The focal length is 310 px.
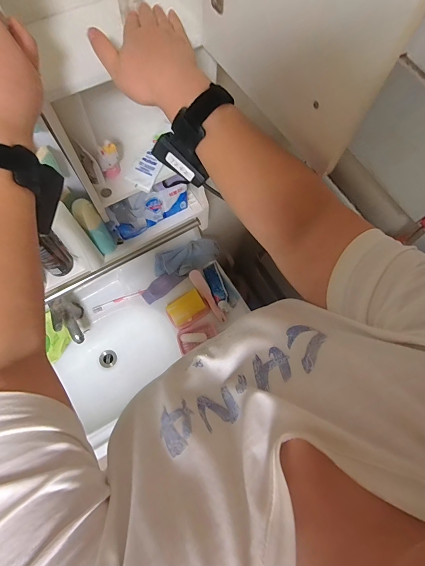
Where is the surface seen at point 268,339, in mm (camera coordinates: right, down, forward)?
(49, 50, 273)

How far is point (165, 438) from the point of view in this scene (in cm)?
22.4

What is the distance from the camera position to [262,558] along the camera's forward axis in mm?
149

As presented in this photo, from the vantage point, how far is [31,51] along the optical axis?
11.00 inches

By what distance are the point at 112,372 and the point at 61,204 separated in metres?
0.760

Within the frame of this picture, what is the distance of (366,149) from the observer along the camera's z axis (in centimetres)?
62.5

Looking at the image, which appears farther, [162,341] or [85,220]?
[162,341]

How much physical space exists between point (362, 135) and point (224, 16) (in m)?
0.409

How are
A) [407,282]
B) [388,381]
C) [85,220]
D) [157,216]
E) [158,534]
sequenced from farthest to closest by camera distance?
1. [157,216]
2. [85,220]
3. [407,282]
4. [388,381]
5. [158,534]

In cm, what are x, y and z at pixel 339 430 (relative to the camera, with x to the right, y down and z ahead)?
(7.4, 8.7, 18.1)

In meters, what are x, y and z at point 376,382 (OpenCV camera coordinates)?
(0.099, 0.061, 0.187)

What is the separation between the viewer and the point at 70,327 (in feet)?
2.871

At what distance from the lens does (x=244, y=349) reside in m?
0.281

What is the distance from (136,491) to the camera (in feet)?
0.628

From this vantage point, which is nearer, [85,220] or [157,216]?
[85,220]

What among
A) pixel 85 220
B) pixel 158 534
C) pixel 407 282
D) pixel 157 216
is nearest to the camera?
pixel 158 534

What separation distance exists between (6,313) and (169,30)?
341 millimetres

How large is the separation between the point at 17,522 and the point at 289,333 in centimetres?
20.7

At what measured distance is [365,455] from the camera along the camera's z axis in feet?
0.548

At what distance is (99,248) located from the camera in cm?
67.2

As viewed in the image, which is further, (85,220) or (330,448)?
(85,220)

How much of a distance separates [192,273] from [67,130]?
23.41 inches

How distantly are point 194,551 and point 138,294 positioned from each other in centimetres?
89.9
